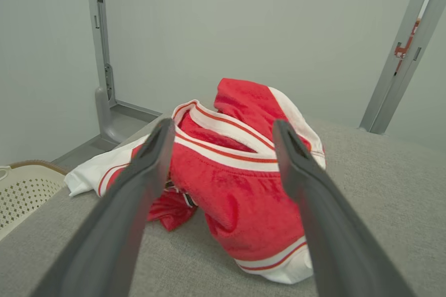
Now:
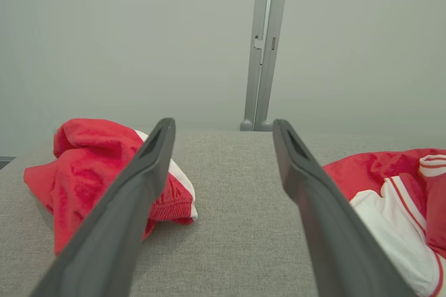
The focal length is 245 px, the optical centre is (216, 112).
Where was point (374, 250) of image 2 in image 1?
on the gripper
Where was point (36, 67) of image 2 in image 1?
[185, 41]
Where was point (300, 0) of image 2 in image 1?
out of view
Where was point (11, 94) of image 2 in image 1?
[160, 59]
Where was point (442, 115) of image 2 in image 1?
out of view
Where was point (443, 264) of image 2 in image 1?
out of view
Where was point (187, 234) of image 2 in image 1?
hidden
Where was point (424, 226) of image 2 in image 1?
out of view
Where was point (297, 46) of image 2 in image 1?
[445, 61]
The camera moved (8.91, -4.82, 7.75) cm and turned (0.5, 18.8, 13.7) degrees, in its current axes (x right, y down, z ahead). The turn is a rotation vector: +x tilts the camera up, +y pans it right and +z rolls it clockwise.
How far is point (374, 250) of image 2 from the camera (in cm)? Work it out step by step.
Same point in image 1: it moves with the camera, so can't triangulate
Depth by eye ~ 5.3 cm
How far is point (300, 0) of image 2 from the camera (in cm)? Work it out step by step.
Same point in image 1: out of view, so can't triangulate
Depth by eye ~ 63.0 cm
